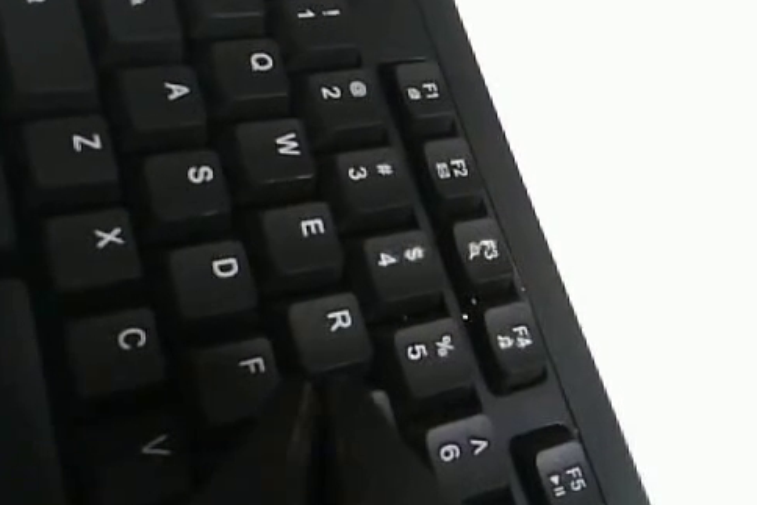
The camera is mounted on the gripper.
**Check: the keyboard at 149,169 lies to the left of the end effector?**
Yes

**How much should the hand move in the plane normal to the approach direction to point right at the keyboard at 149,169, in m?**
Left by 0.031 m and up by 0.039 m.

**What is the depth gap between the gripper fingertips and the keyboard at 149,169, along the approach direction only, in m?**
Roughly 0.041 m.

